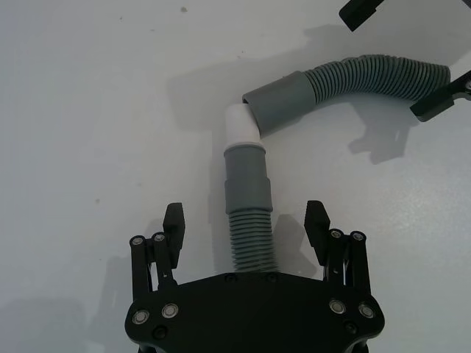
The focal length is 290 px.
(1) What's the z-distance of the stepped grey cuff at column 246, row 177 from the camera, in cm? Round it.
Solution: about 13 cm
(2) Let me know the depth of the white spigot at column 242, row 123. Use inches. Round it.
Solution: about 6 in
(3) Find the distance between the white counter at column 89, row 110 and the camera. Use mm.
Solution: about 155 mm
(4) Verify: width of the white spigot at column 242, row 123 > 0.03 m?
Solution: no
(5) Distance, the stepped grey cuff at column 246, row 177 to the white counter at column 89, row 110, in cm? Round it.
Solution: about 10 cm
